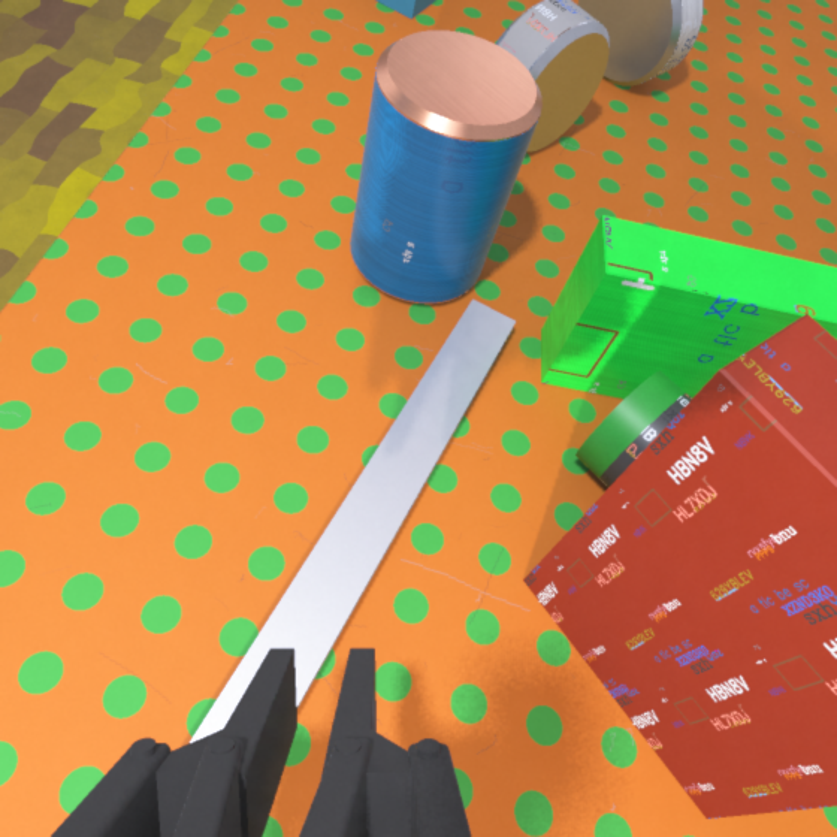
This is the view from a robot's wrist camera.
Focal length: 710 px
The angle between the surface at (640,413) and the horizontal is 27°.
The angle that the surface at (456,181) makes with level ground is 90°.
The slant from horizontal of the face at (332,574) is 0°.
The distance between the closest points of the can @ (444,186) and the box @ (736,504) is 14.1cm.
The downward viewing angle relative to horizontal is 56°.
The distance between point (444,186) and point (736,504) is 18.7cm.
